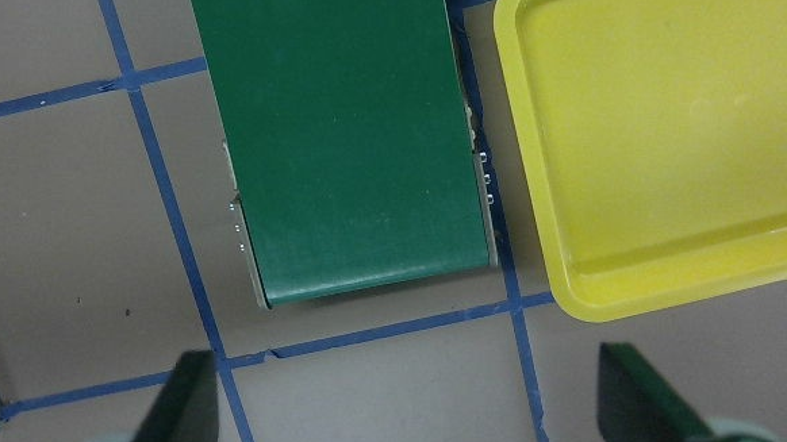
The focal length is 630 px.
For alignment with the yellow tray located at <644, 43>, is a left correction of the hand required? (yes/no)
no

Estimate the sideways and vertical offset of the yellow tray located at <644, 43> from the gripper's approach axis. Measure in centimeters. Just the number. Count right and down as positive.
[19.2, -9.7]

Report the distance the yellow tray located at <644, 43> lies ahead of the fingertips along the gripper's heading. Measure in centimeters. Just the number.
29.6

